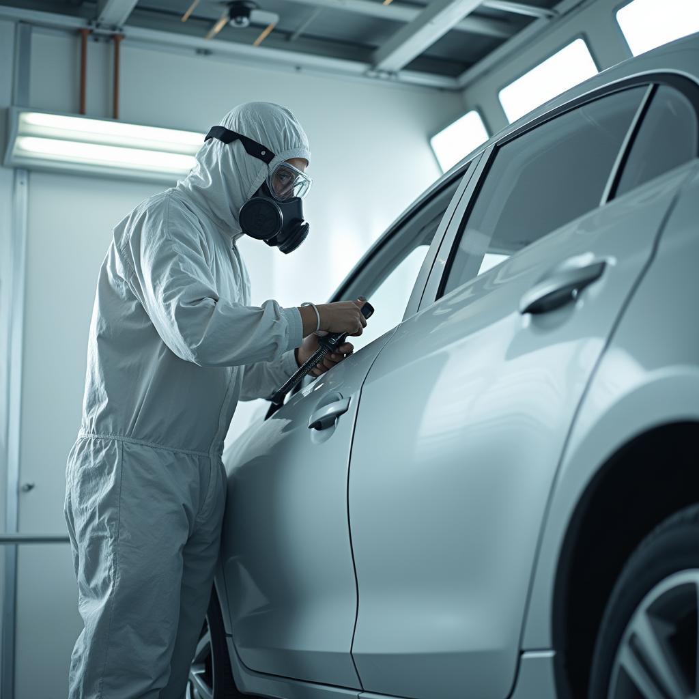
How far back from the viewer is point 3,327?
168 inches

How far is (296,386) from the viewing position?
229cm

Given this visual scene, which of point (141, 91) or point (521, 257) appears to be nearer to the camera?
point (521, 257)

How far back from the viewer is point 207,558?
2119 mm

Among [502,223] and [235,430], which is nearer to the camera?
[502,223]

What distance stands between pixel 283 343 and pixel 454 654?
84 centimetres

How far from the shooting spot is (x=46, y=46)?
451 centimetres

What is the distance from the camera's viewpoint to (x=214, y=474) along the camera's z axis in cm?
207

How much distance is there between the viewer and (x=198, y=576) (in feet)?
6.94

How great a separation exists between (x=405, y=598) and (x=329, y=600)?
0.29 metres

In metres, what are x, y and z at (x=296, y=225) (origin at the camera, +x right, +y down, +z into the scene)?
(-0.13, -0.31, 2.20)

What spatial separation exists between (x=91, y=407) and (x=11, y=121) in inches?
106

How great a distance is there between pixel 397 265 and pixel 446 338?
83cm

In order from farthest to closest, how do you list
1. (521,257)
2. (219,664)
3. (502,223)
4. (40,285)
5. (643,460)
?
1. (40,285)
2. (219,664)
3. (502,223)
4. (521,257)
5. (643,460)

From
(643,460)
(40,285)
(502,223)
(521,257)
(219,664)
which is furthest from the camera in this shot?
(40,285)

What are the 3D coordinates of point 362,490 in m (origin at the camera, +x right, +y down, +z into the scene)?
(0.02, 0.24, 1.47)

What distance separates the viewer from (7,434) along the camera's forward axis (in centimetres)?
420

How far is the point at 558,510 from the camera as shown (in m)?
1.03

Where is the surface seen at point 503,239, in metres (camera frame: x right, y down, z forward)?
(0.28, -0.20, 1.61)

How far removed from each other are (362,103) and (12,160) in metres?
2.03

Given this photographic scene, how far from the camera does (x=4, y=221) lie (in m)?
4.35

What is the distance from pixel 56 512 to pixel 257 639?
2.61m

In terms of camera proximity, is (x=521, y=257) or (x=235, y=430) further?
(x=235, y=430)
